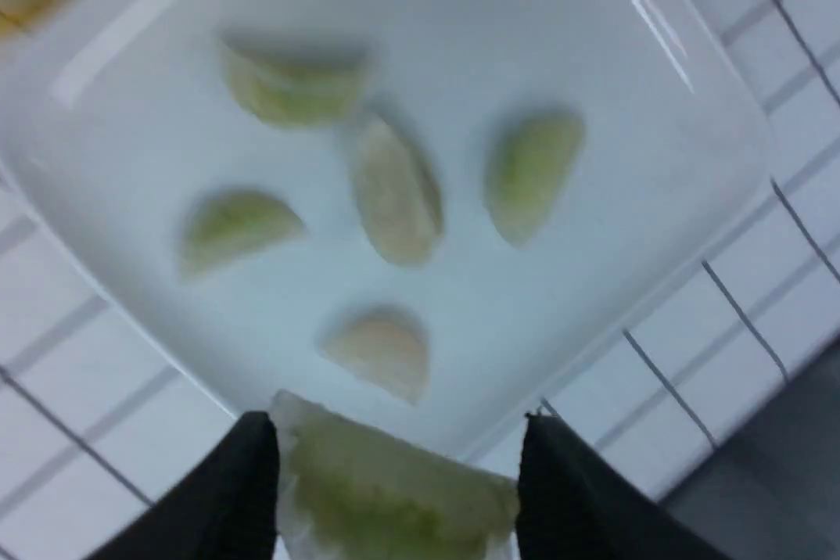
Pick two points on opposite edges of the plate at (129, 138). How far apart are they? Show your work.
Physical size ≈ 25.6 cm
Edge pixels: (48, 229), (719, 229)
Size in the image = 719 - 48 = 671 px
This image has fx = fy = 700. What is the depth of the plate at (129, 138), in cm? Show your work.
Depth = focal length * physical size / size in the image = 700 * 25.6 / 671 = 26.7 cm
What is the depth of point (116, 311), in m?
0.262
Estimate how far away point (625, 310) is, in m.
0.295
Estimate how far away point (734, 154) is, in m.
0.294
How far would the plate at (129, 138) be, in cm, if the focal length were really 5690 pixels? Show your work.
Depth = focal length * physical size / size in the image = 5690 * 25.6 / 671 = 217.1 cm
